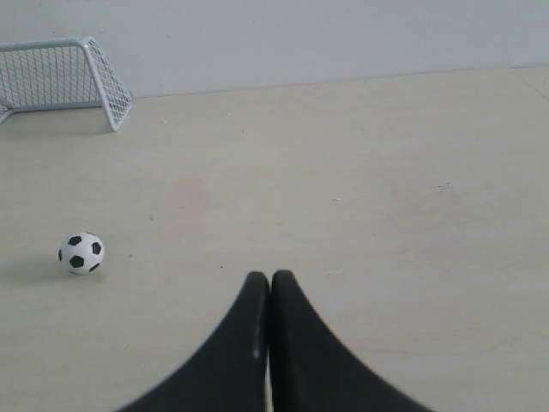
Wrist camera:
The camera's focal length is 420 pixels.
<question>Could you estimate how far the ball near x=80, y=252 is from the fingertips of the gripper? Tell me briefly.</question>
<answer>The ball near x=80, y=252 lies roughly 0.282m from the fingertips.</answer>
<question>I need to center on the faint pinkish stain near x=190, y=193. Shift left or right? Use a full sentence.</question>
<answer>Relative to my fingers, the faint pinkish stain near x=190, y=193 is on my left.</answer>
<question>How far forward is the faint pinkish stain near x=190, y=193, measured from the fingertips along where the gripper points? Use a full sentence.</question>
<answer>The along-axis distance from the fingertips to the faint pinkish stain near x=190, y=193 works out to 0.327m.</answer>
